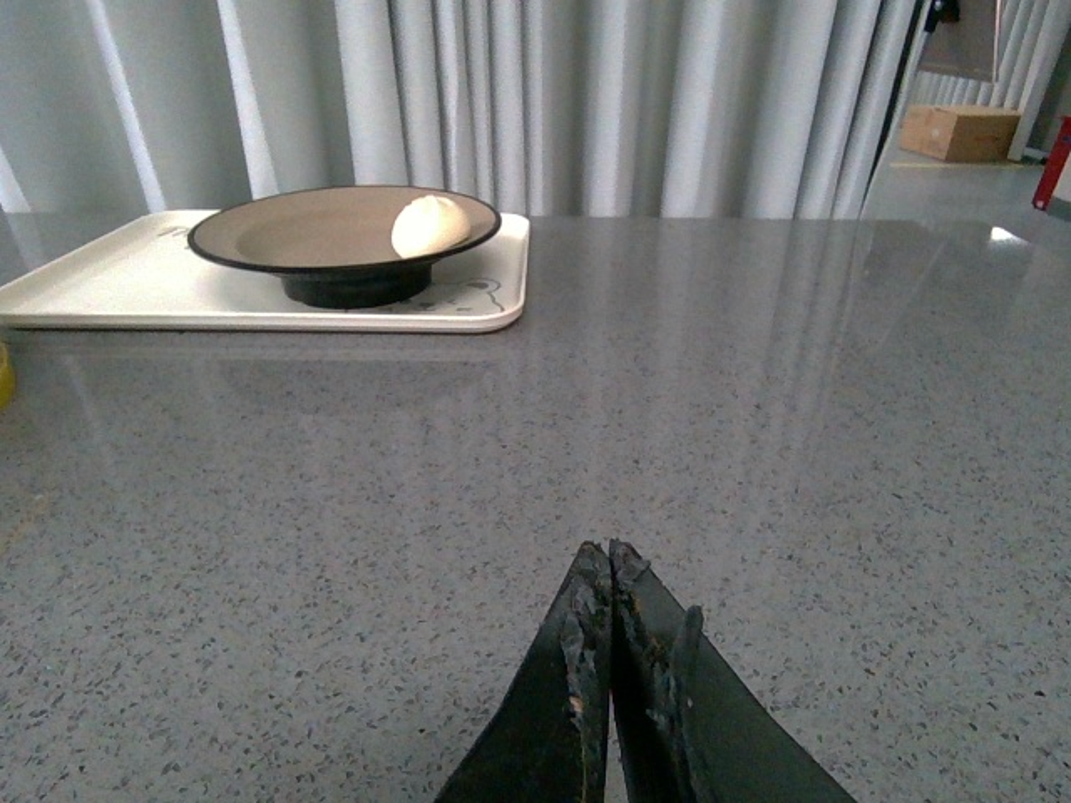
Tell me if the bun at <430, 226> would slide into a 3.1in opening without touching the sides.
Yes.

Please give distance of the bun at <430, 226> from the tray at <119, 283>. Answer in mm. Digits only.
263

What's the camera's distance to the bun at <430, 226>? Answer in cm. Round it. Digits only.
47

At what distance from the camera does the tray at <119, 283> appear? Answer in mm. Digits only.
522

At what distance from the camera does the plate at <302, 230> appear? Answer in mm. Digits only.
561

